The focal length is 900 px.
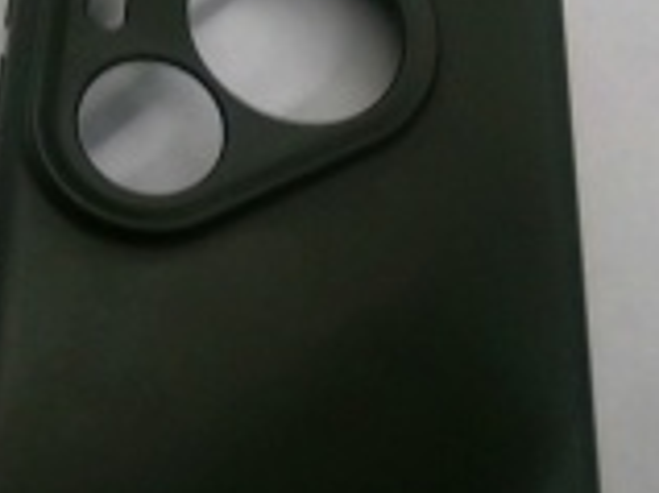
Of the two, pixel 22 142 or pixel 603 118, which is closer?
pixel 22 142

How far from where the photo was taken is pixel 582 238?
0.454ft

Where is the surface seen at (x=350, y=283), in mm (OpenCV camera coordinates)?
(2, 5, 113)

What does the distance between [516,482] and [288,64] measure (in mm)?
65

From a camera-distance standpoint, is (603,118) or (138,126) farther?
(603,118)

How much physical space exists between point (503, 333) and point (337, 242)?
0.081 feet

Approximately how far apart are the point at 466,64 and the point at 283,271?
0.042 m

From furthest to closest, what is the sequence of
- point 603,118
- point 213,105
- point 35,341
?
point 603,118, point 213,105, point 35,341

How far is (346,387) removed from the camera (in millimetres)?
110

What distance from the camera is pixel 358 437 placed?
0.109 meters

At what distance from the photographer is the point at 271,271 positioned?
0.359 ft

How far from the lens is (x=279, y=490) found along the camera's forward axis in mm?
104

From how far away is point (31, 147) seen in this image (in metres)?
0.102

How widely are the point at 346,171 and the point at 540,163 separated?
0.095 ft

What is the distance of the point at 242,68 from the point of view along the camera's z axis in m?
0.128

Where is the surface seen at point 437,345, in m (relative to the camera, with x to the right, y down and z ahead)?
(0.013, 0.013, 0.115)

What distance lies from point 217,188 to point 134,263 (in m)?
0.014

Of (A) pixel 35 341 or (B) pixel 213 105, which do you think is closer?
(A) pixel 35 341

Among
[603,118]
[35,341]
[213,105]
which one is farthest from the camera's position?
[603,118]

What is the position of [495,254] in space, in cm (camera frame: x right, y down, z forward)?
(2.1, 0.1, 12.1)

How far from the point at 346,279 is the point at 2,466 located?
0.046m

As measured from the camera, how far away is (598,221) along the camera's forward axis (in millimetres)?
140

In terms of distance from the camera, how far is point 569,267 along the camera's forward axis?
0.125 m
